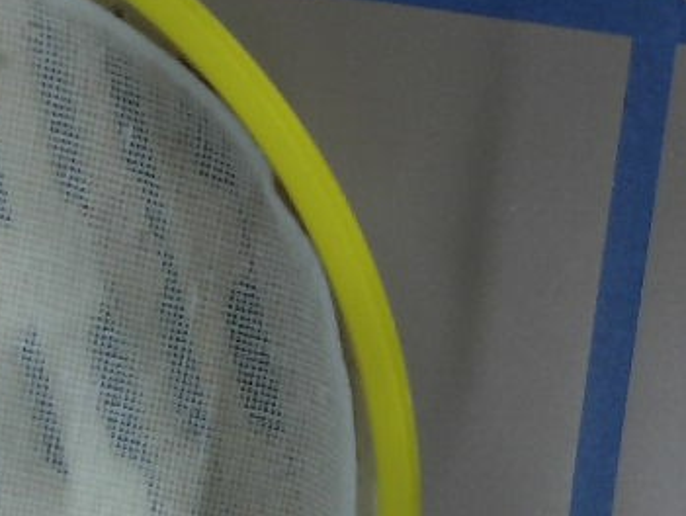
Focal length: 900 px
**Question:** Do you think pixel (215, 292) or pixel (511, 382) is closer to the camera?
**Answer:** pixel (215, 292)

**Question:** How far is pixel (215, 292) to pixel (511, 382)?
**Answer:** ~72mm

**Question:** What depth does the camera see pixel (14, 462) at?
**Answer:** ~170mm

**Question:** Pixel (53, 30) is how far from the camera?
**Answer:** ~163mm

**Question:** How far into the scene is pixel (272, 429), counting from the camera?
**Answer:** ~172mm

